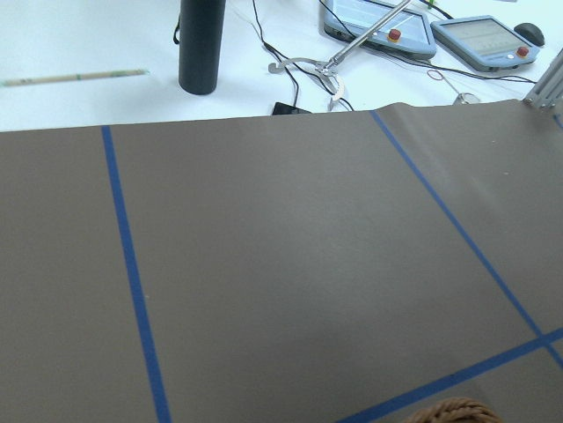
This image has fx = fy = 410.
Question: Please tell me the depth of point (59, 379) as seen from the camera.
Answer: 34.6 centimeters

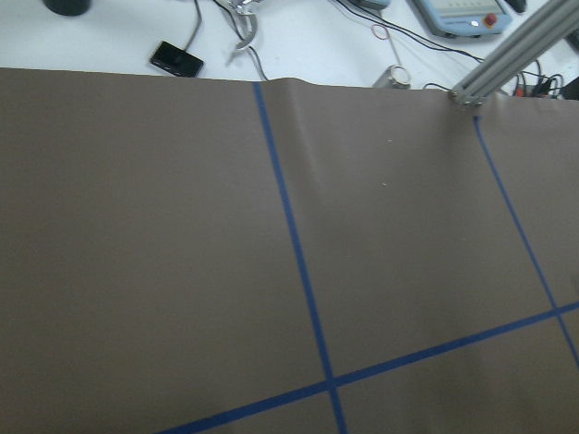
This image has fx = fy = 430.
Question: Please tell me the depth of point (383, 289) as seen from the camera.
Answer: 51.5 centimeters

